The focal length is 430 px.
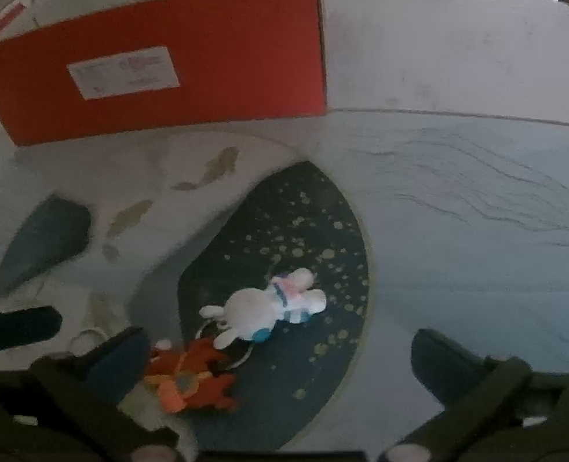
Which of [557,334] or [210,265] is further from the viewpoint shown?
[210,265]

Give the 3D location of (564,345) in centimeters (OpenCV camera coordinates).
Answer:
(13.8, 5.6, 17.5)

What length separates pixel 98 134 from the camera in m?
0.316

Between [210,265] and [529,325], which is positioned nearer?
[529,325]

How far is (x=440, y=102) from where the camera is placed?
11.48 inches

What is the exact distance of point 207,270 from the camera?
22.7cm

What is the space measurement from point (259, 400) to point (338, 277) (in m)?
0.073

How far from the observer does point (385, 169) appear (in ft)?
0.842

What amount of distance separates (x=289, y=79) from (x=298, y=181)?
69 millimetres

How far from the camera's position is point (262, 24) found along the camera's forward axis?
23.3 centimetres

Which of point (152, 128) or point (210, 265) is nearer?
point (210, 265)

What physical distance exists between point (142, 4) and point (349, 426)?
0.249 meters

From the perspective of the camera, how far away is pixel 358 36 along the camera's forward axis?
0.359m

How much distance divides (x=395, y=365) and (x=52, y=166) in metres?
0.283

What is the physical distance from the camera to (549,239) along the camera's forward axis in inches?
8.33

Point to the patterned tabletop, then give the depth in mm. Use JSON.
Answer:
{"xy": [495, 80], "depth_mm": 304}

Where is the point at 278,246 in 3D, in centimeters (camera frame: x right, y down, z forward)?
(-0.3, 0.8, 23.2)

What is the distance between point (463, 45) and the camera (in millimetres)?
339

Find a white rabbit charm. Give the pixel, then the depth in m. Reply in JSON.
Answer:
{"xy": [261, 309], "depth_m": 0.189}
